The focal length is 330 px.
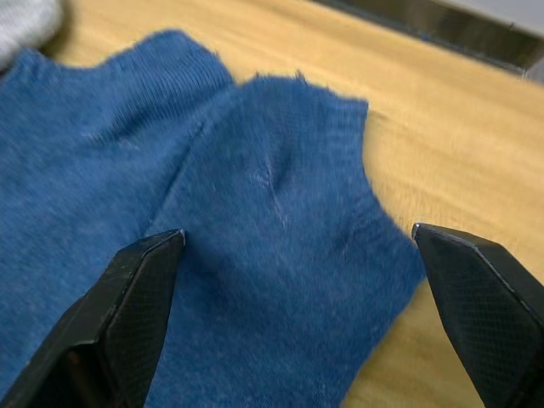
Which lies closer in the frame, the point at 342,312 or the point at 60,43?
the point at 342,312

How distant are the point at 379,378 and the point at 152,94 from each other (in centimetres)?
12.7

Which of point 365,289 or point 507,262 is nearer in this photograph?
point 507,262

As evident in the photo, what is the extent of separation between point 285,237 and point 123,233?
0.052 metres

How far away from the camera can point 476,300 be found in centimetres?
7.4

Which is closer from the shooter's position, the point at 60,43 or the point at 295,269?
the point at 295,269

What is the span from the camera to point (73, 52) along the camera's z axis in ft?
0.493

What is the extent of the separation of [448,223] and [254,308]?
0.279 feet

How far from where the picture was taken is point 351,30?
0.549 feet

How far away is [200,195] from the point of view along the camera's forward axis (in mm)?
110

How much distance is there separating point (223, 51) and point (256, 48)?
0.016m

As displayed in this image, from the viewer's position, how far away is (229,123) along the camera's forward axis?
0.120 metres

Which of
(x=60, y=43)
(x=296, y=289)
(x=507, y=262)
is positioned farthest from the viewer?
(x=60, y=43)

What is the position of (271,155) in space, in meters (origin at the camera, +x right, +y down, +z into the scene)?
(0.000, -0.017, 0.120)

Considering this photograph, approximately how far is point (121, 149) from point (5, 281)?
0.056 m

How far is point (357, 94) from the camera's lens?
15.2 centimetres

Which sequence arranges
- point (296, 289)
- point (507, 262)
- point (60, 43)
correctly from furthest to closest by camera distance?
point (60, 43) > point (296, 289) > point (507, 262)

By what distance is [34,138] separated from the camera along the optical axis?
12.3 cm

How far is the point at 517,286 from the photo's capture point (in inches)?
2.51

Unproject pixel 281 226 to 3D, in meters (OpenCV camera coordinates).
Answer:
(0.003, 0.008, 0.111)

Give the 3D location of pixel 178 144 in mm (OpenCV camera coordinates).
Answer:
(-33, -20, 116)

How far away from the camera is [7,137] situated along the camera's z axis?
12.0 cm

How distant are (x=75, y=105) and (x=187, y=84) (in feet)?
0.149
